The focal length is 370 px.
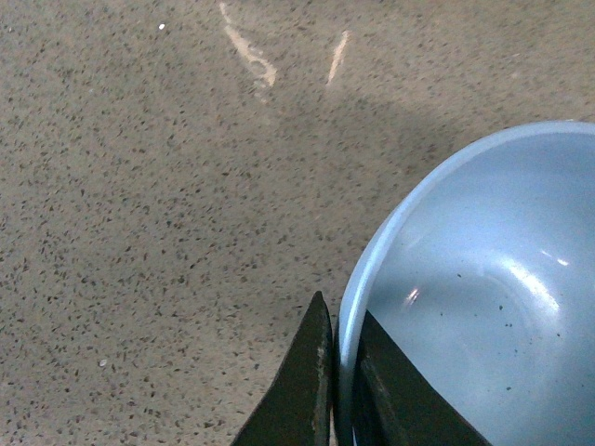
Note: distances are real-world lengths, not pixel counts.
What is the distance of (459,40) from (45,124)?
237 mm

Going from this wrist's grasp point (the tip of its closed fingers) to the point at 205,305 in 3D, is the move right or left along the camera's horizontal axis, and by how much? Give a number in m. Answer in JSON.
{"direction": "left", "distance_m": 0.051}

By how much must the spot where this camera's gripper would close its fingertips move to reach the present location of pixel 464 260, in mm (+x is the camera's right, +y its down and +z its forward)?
(50, -10, 28)

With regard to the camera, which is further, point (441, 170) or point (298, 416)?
point (441, 170)

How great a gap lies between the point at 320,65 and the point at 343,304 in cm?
16.7

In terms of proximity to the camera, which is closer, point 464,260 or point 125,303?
point 464,260

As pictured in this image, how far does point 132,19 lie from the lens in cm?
21.2

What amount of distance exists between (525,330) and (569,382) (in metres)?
0.022

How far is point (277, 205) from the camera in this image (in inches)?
7.30

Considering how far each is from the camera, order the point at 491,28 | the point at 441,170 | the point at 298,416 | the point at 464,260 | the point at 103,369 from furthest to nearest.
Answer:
1. the point at 491,28
2. the point at 103,369
3. the point at 464,260
4. the point at 441,170
5. the point at 298,416

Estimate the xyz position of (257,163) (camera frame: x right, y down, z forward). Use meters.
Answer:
(-0.021, -0.033, 0.191)

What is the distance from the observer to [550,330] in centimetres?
13.1

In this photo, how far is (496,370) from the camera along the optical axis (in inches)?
5.14

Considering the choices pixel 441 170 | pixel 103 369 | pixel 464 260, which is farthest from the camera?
pixel 103 369

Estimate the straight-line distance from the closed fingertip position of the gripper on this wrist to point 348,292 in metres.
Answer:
0.019

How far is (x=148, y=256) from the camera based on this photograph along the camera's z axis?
175 mm

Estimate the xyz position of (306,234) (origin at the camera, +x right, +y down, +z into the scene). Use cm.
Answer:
(0.4, 0.3, 18.2)

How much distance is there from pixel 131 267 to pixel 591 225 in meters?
0.183

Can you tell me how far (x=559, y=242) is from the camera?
127 millimetres

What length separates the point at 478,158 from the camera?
8.8 cm

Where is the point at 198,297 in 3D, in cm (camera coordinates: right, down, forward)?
(-4.6, 3.2, 17.1)

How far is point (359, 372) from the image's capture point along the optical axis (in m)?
0.073

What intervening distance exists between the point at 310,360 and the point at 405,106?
0.565 feet

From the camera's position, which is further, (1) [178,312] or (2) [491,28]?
(2) [491,28]

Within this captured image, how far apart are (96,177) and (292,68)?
12.0 cm

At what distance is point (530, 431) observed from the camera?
0.127 m

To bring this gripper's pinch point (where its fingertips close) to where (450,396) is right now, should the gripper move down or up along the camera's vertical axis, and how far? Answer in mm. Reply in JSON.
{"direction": "down", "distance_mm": 37}
